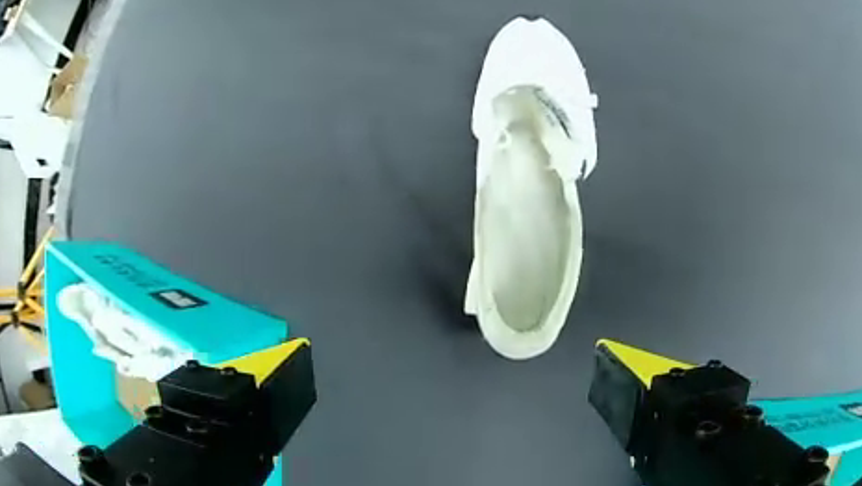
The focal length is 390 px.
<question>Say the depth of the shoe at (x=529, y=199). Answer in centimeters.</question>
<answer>approximately 26.6 centimeters</answer>
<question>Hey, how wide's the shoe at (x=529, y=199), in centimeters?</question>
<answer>approximately 7.0 centimeters</answer>
